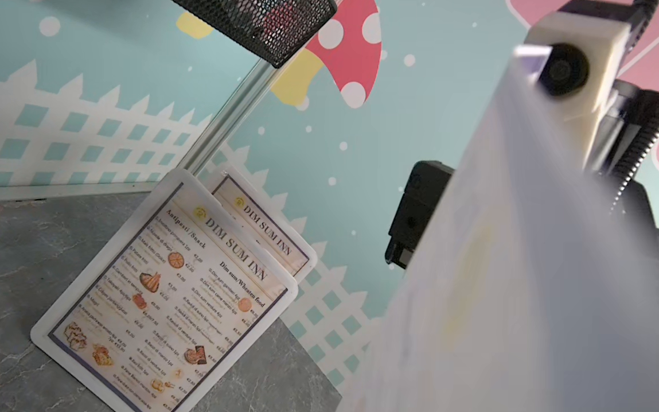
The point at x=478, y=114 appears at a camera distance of 69.1 centimeters.
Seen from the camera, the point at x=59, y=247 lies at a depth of 44.8 centimeters.
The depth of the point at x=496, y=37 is 68.1 centimeters.
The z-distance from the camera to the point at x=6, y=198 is 45.2 centimeters.
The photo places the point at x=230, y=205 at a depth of 46.5 centimeters.
